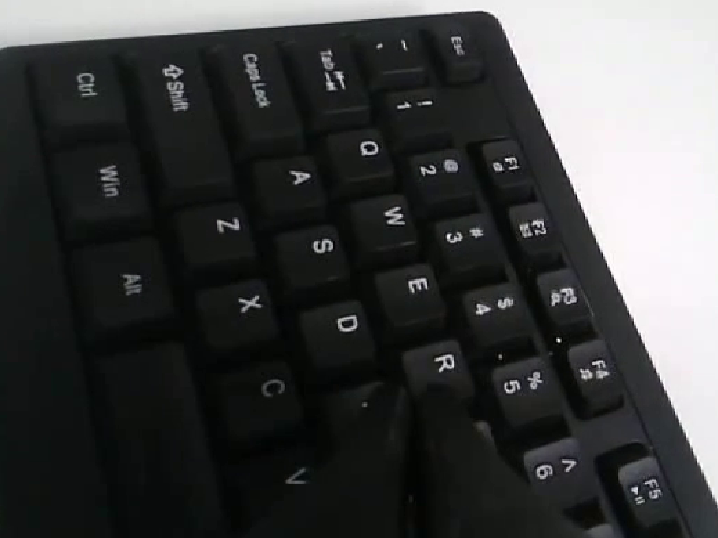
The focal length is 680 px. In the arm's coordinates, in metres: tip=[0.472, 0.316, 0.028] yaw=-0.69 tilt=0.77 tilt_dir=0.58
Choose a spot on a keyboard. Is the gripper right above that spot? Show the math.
Keyboard: at (172, 210)
Going straight down, the gripper lands at: (381, 480)
Offset right in the picture ≈ -0.047 m
Offset up in the picture ≈ 0.054 m
Picture right, in the arm's axes = (cos(yaw), sin(yaw)) = (cos(-0.69), sin(-0.69)) = (0.771, -0.637)
Picture up, in the arm's axes = (-sin(yaw), cos(yaw)) = (0.637, 0.771)
Move = offset right · picture right + offset up · picture up = -0.047 · (0.771, -0.637) + 0.054 · (0.637, 0.771) = (-0.002, 0.072) m
Target = tip + move = (0.472, 0.316) + (-0.002, 0.072) = (0.470, 0.388) m
Distance to move = √((-0.002)² + 0.072²) = 0.072 m
Lined up (within 0.02 m)? 0.072 ≥ 0.02, so no
